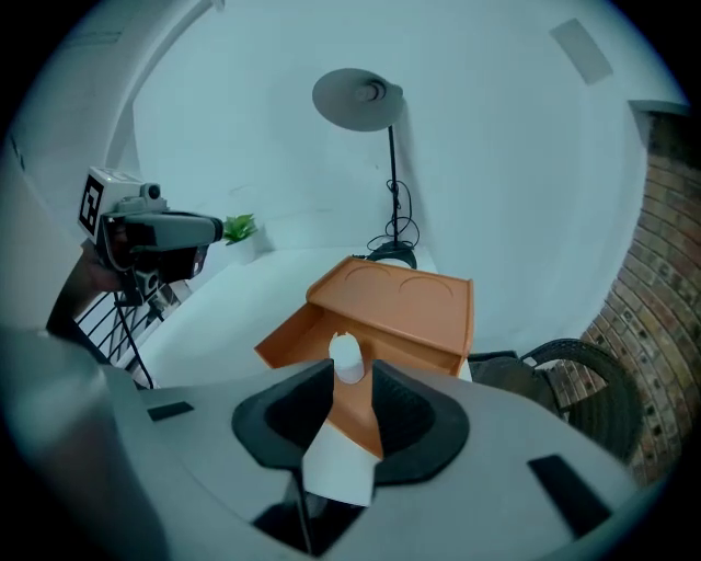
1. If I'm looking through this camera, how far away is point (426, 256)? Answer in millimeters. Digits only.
487
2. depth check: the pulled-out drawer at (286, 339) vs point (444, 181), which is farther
point (444, 181)
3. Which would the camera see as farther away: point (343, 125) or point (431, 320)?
point (343, 125)
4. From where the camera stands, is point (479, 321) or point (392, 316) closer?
point (392, 316)
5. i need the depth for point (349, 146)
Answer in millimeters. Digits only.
421
